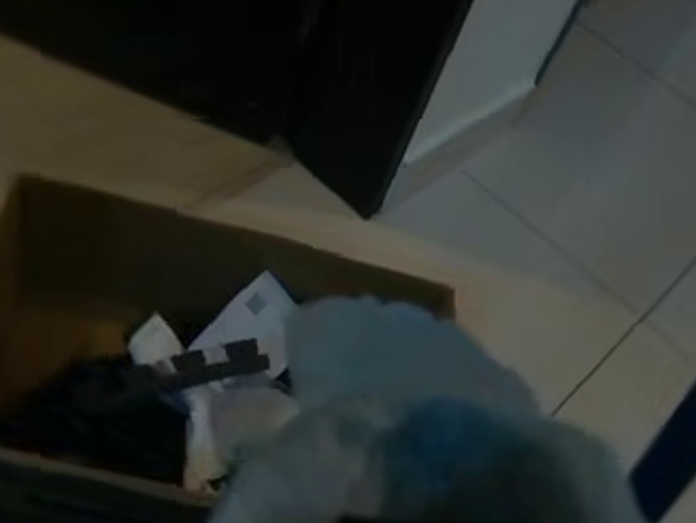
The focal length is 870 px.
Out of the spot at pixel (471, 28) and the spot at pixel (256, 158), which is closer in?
The spot at pixel (471, 28).
